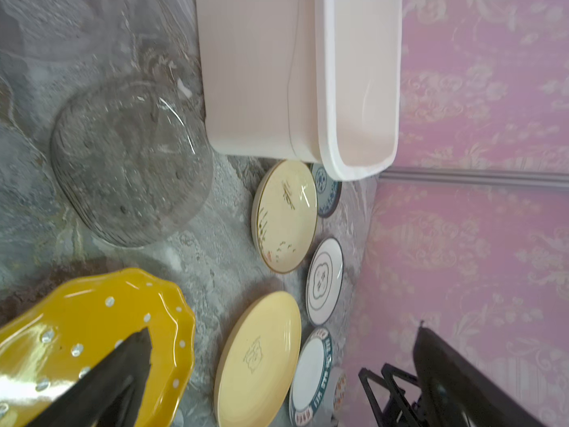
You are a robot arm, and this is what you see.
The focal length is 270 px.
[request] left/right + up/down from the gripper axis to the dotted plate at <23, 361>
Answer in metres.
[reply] Left 0.19 metres / down 0.11 metres
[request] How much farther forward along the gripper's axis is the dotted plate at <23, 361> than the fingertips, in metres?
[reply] About 0.07 metres
